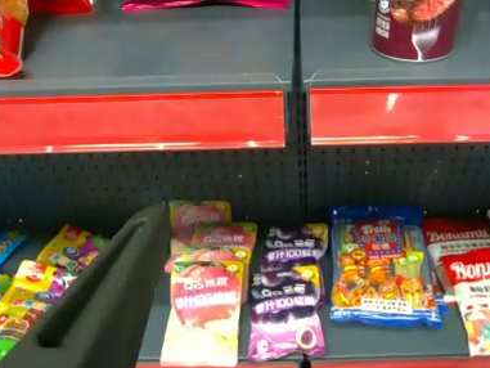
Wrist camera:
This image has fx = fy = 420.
Before I do anything, I need to know how wide the snack bags is. (Unit: cm) Digits only. 15.6
How far into the scene is the snack bags, counting from the camera? (Unit: cm) Digits only. 67.0
